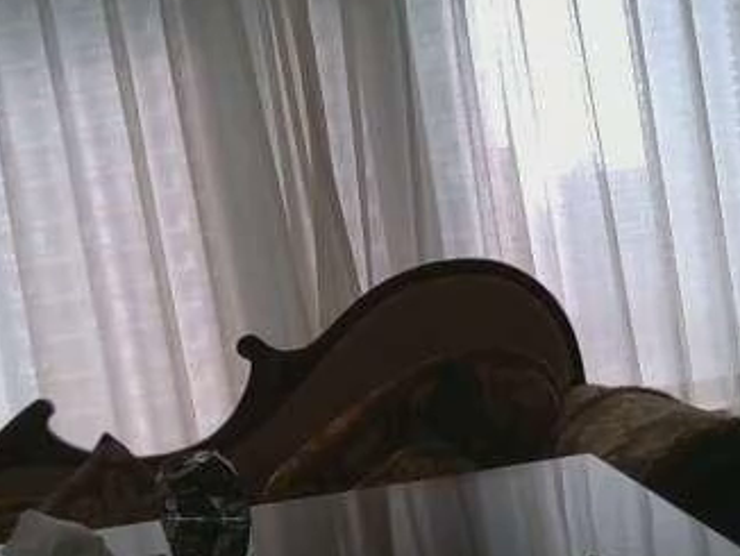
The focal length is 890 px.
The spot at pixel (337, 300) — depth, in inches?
109.4 in
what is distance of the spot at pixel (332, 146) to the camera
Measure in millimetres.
2822 mm
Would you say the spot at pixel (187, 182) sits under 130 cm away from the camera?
No
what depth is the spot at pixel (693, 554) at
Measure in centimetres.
60.8 cm
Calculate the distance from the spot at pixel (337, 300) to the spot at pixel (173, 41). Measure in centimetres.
94.6 cm
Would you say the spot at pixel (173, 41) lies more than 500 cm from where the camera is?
No
